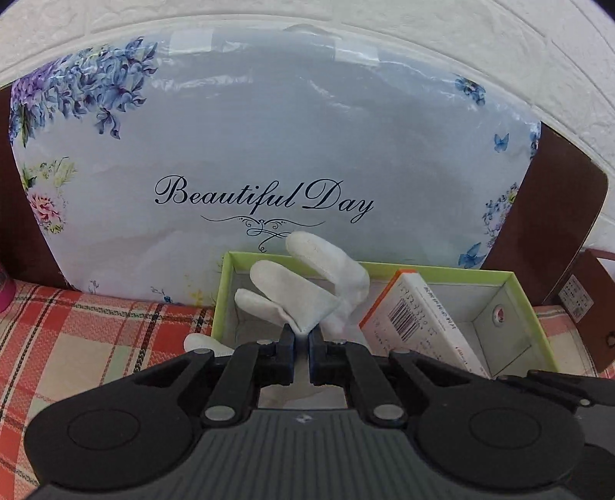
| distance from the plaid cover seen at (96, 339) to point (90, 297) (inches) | 2.5 |
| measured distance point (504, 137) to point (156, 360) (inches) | 14.4 |
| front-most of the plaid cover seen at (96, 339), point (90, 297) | plaid cover seen at (96, 339) |
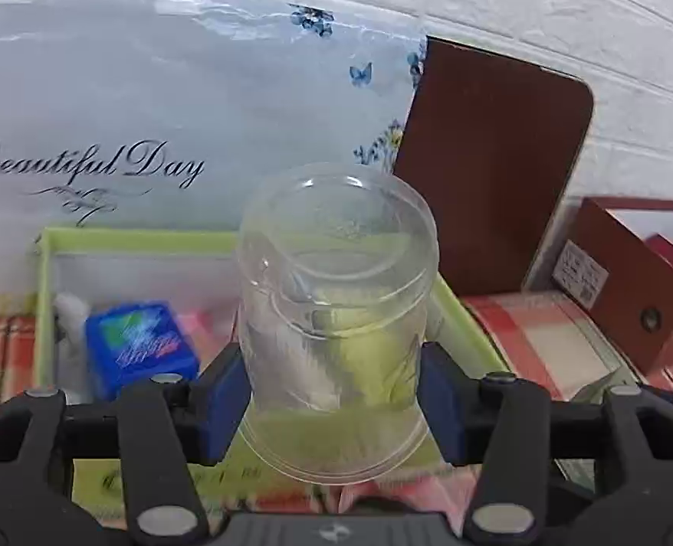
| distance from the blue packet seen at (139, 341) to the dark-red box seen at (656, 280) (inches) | 18.6 |
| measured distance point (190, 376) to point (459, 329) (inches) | 7.5 |
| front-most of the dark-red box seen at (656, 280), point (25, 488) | point (25, 488) |
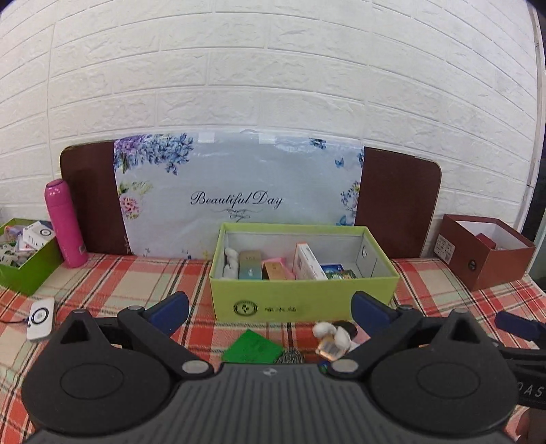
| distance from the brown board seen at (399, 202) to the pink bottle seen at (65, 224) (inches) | 28.3 |
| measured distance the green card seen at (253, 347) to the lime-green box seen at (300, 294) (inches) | 3.9 |
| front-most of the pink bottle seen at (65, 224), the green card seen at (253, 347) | green card |
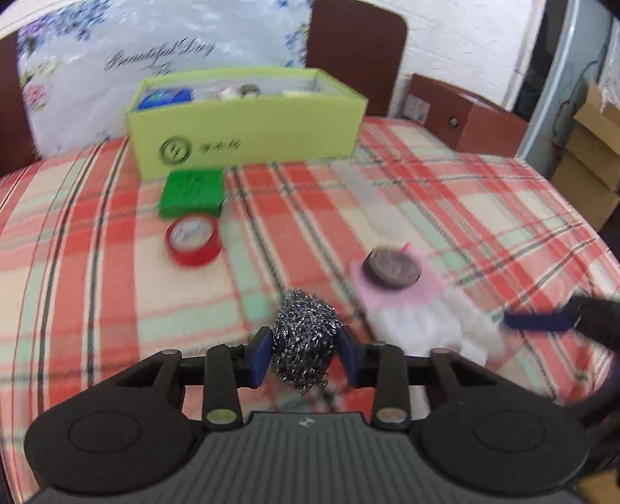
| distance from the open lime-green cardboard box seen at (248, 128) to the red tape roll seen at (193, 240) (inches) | 6.0 |
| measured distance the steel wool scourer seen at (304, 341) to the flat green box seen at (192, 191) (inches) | 7.6 |
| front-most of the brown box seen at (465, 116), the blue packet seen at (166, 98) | blue packet |
